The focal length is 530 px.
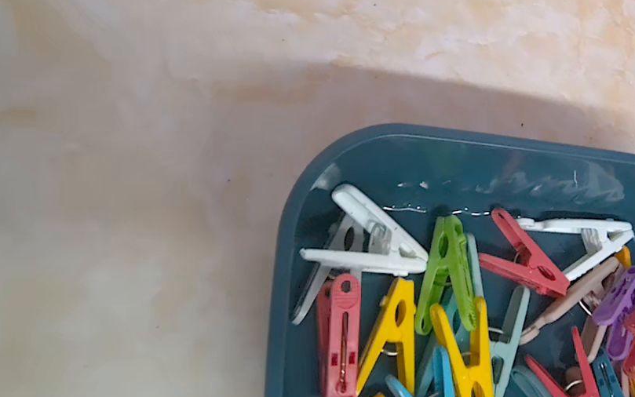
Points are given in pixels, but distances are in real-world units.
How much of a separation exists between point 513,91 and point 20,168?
249 millimetres

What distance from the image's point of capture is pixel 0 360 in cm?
23.1

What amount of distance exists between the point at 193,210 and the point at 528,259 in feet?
0.544

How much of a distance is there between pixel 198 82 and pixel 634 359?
0.850 feet

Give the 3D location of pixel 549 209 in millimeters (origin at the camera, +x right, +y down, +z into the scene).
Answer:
(130, 6, 274)

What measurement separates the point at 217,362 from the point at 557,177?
0.174 m

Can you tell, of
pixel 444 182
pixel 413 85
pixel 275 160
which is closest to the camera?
pixel 444 182

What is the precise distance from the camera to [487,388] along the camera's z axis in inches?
9.03

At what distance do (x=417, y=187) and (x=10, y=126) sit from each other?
17.3cm

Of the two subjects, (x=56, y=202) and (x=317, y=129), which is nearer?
(x=56, y=202)

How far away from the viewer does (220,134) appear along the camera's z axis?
0.268 metres

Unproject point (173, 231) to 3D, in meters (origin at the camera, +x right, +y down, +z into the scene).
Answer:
(-0.059, 0.013, 0.252)

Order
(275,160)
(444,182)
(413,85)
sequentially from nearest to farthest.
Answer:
(444,182) → (275,160) → (413,85)

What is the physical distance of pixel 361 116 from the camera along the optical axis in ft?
0.928

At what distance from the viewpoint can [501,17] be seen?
12.57 inches

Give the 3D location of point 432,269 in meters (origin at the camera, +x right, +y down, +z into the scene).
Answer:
(0.057, 0.033, 0.252)

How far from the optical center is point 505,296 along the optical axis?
0.267 m

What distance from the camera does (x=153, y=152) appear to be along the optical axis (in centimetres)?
26.0

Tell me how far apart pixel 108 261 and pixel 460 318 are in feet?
0.497

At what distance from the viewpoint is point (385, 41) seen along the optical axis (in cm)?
29.8

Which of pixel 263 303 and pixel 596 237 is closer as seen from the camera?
pixel 263 303

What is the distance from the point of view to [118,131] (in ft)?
0.854
